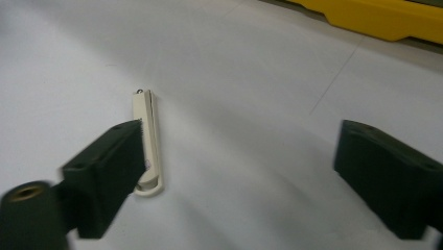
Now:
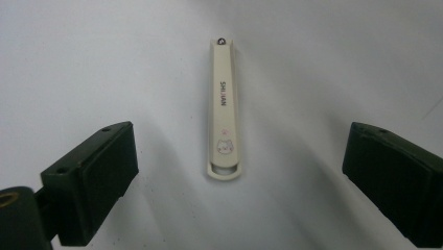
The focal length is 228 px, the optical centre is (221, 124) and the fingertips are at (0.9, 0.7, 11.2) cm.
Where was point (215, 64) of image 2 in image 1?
[134, 107]
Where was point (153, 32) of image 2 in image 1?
[93, 98]
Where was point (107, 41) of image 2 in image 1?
[57, 111]
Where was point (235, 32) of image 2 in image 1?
[157, 86]
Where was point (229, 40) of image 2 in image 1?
[145, 89]
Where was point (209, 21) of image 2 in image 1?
[136, 83]
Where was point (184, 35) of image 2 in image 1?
[117, 96]
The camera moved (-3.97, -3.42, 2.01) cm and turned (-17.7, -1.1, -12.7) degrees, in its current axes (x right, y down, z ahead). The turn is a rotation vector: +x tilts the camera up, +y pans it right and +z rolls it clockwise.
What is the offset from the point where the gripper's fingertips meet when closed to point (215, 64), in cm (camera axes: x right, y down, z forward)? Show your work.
In image 1: (134, 107)
Lens distortion: small
Without the rotation = (134, 107) rotated by (17.7, 1.1, 12.7) degrees = (146, 12)
Shift in x = 146 - 215 = -69 px
Pixels from centre = 146 - 221 = -75 px
Depth = (focal length · move right - pixels from centre · move ahead) / shift = (228 · (-3.97) - (-75) · 2.01) / (-69) = (-905.16 - (-150.75)) / (-69) = -754.41 / (-69) = 10.9 cm
Right of the camera = (x - centre x) · depth / focal length = (215 - 221) · 10.9 / 228 = -0.3 cm
Down from the camera = (y - centre y) · depth / focal length = (64 - 124) · 10.9 / 228 = -2.9 cm
Offset = (right, down, depth) - fingertips = (-0.3, -2.9, 10.9) - (0.9, 0.7, 11.2) = (-1.2, -3.6, -0.3) cm
Between the fingers? no
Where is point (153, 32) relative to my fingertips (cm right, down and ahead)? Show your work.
In image 1: (93, 98)
Lens distortion: small
Without the rotation = (93, 98) rotated by (17.7, 1.1, 12.7) degrees = (103, -8)
Shift in x = 103 - 153 = -50 px
Pixels from centre = 103 - 221 = -118 px
Depth = (focal length · move right - pixels from centre · move ahead) / shift = (228 · (-3.97) - (-118) · 2.01) / (-50) = (-905.16 - (-237.18)) / (-50) = -667.98 / (-50) = 13.4 cm
Right of the camera = (x - centre x) · depth / focal length = (153 - 221) · 13.4 / 228 = -4.0 cm
Down from the camera = (y - centre y) · depth / focal length = (32 - 124) · 13.4 / 228 = -5.4 cm
Offset = (right, down, depth) - fingertips = (-4.0, -5.4, 13.4) - (0.9, 0.7, 11.2) = (-4.9, -6.1, 2.2) cm
Between the fingers? no
